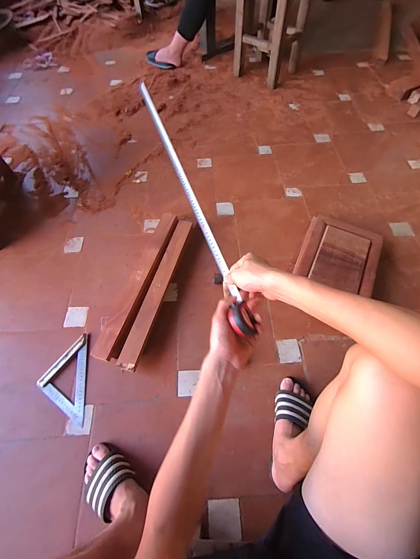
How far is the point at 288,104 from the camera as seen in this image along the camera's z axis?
4.703 ft

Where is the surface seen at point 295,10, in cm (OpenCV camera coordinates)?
(45.9, -144.5, 138.2)

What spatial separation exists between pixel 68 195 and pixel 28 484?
39.08 inches

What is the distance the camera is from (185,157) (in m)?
1.205

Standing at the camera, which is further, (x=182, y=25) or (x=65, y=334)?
(x=182, y=25)

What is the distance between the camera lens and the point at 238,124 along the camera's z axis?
1346mm

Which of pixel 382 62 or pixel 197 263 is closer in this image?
pixel 197 263

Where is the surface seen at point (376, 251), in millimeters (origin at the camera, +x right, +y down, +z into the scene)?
(572, -97, 886)

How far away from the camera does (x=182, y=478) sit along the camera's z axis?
36.6 cm

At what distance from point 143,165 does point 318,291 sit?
3.724 ft

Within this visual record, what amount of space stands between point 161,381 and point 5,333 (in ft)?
1.682

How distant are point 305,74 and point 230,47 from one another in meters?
0.548

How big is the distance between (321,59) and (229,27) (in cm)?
89.3

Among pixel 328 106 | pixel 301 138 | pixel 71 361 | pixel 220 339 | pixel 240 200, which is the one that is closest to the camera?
pixel 220 339

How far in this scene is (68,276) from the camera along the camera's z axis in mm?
904

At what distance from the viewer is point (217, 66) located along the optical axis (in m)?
1.661

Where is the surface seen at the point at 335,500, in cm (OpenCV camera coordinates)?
(16.9, 30.0, 34.8)

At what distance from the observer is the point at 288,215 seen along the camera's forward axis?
3.416 feet

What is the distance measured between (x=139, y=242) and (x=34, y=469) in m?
0.703

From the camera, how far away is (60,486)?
59.8 centimetres

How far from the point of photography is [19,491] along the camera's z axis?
1.986 ft

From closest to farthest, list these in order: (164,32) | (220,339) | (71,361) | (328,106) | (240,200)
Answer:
(220,339)
(71,361)
(240,200)
(328,106)
(164,32)

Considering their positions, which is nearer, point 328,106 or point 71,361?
point 71,361
